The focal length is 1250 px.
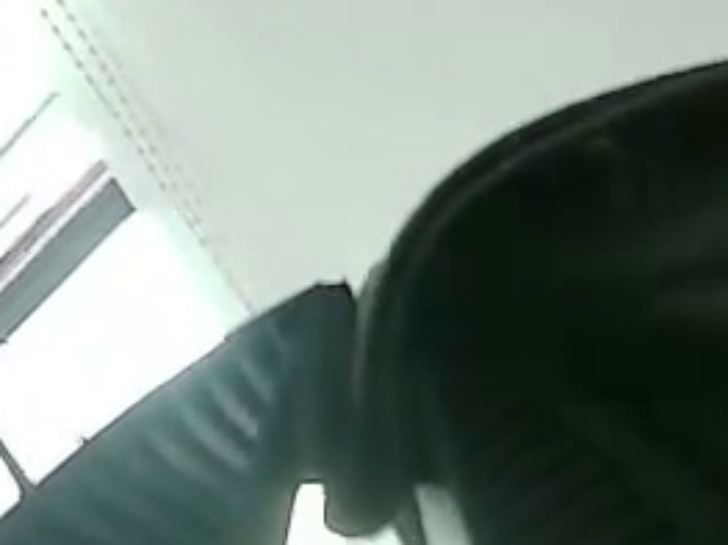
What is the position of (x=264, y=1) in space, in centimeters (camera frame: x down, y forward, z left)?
(-16.1, 73.3, 6.0)

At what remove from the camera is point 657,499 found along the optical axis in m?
0.101

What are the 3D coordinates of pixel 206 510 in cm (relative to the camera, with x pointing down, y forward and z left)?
(1.9, 10.3, 1.2)

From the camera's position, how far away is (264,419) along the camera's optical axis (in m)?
0.114

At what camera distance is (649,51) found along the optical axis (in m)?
0.613

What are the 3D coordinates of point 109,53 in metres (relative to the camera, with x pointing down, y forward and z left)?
(-0.144, 0.820, 0.167)

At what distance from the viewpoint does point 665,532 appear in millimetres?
98

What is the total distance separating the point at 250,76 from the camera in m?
0.766

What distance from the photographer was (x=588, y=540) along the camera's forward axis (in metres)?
0.098

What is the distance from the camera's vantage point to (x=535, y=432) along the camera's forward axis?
11.2 cm

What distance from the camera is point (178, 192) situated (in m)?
0.841

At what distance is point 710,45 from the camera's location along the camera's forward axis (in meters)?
0.593
